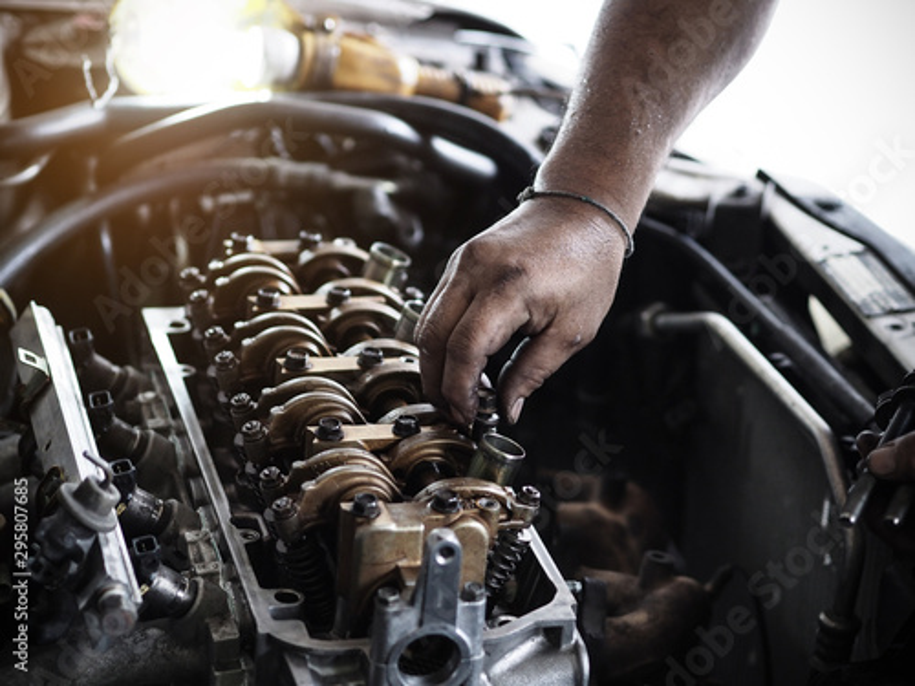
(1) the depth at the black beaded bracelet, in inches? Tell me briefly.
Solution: About 31.3 in.
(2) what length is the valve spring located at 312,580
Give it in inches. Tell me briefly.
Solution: 1.7 in, roughly.
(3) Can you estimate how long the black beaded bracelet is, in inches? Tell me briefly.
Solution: About 2.5 in, I think.
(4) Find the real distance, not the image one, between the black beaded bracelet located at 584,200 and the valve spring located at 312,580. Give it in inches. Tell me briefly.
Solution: 9.6 in or so.
